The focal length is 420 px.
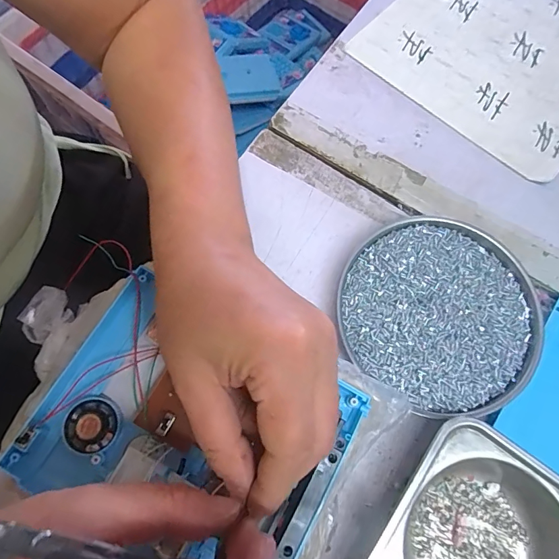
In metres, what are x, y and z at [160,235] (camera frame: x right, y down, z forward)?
(-0.059, -0.022, 0.209)

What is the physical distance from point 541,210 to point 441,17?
0.690 ft

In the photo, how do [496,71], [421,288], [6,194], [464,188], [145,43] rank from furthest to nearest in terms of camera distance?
[496,71]
[464,188]
[421,288]
[145,43]
[6,194]

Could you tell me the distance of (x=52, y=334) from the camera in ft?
0.87

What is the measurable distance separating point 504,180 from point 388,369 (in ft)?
0.61

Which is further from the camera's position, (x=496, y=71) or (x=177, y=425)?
(x=496, y=71)

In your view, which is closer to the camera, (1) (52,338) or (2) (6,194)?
(2) (6,194)

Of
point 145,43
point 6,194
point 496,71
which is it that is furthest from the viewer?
point 496,71

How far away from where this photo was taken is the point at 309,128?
34.9cm

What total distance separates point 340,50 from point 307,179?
5.24 inches

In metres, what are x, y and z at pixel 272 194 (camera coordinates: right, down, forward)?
(-0.006, -0.068, 0.337)

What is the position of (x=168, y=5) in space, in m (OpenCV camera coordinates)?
(-0.071, -0.176, 0.270)

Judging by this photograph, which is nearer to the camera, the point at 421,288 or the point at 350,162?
the point at 421,288

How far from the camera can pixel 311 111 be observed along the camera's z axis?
0.35m

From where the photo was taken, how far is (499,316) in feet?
0.96

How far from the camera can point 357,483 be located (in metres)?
0.27

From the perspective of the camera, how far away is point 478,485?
0.883ft

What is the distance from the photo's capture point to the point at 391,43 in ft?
1.24

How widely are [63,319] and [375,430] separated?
209mm

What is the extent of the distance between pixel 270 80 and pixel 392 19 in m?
0.58

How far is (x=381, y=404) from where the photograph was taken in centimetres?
25.6

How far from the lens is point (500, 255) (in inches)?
11.91

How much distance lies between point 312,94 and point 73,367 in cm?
27.9
